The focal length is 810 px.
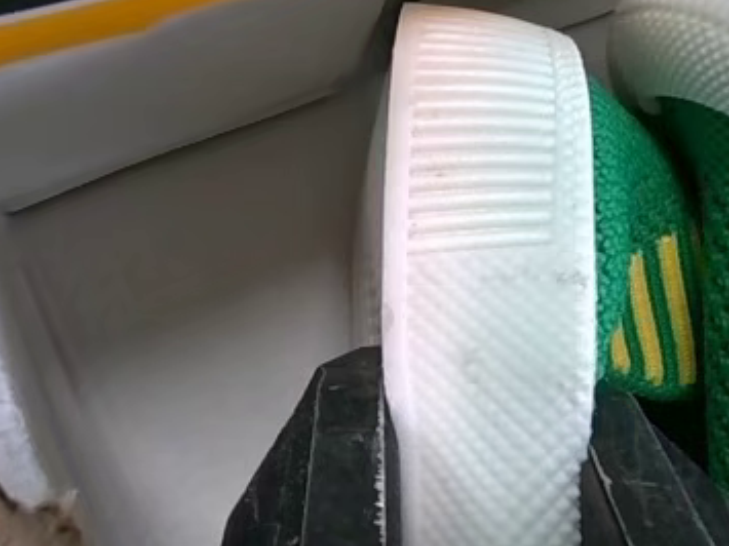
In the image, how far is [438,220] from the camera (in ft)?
0.231

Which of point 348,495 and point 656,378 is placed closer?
point 348,495

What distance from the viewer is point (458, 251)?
0.227 feet

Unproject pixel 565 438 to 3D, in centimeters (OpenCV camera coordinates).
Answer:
(1.7, 1.4, 6.5)

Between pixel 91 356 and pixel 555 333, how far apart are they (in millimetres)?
77

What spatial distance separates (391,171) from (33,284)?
0.229 feet

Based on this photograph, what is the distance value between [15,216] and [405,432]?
0.262 ft

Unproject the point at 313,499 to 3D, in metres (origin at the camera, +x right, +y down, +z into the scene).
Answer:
(-0.004, 0.017, 0.061)

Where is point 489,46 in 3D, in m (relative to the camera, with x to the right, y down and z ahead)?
(0.012, -0.022, 0.081)

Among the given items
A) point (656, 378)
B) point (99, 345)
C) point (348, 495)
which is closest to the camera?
point (348, 495)

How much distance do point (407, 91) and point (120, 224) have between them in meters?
0.063

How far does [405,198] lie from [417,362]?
15mm

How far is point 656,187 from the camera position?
0.087 meters

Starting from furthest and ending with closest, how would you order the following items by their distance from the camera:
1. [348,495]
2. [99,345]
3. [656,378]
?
1. [99,345]
2. [656,378]
3. [348,495]

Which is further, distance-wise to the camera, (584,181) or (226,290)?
(226,290)

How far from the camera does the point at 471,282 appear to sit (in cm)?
6.8

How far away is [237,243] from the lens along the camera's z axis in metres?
0.129

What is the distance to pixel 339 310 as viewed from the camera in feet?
0.432

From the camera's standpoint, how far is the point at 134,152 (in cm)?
11.9

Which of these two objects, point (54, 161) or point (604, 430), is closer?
point (604, 430)

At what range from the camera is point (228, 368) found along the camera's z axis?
0.124 metres

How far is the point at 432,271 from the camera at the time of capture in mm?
69
